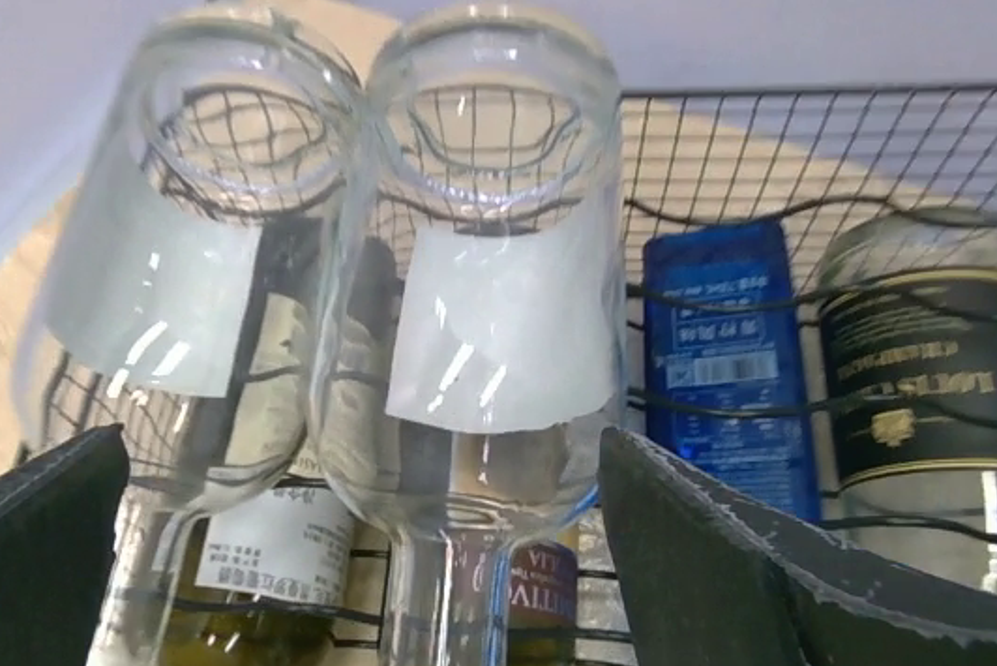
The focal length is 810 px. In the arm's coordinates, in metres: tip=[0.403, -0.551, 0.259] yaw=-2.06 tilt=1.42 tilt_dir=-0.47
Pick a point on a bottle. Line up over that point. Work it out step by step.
Bottle: pixel (936, 466)
Where the gripper would land: (414, 557)
Error right in the image ≈ 0.172 m
Error up in the image ≈ 0.046 m
Image right, in the arm's axes = (cos(yaw), sin(yaw)) = (cos(-2.06), sin(-2.06)) = (-0.470, -0.883)
Image up, in the arm's axes = (-sin(yaw), cos(yaw)) = (0.883, -0.470)
Move = error right * image right + error up * image up = 0.172 * (-0.470, -0.883) + 0.046 * (0.883, -0.470) = (-0.040, -0.173) m
New position = tip + move = (0.403, -0.551) + (-0.040, -0.173) = (0.363, -0.724) m
Distance to move = sqrt((-0.040)^2 + (-0.173)^2) = 0.178 m
Lined up to begin with (within 0.02 m)? 0.178 >= 0.02, so no
